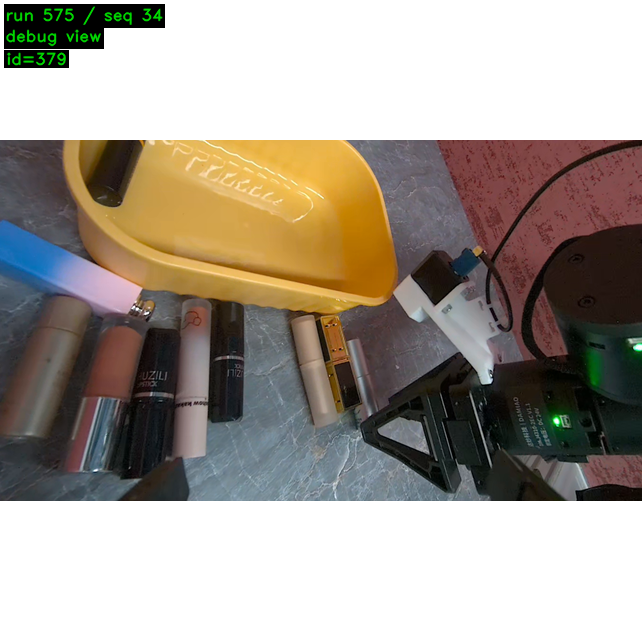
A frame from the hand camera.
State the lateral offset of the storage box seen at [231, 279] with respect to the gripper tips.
6.2 centimetres to the left
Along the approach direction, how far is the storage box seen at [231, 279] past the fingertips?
10.8 centimetres
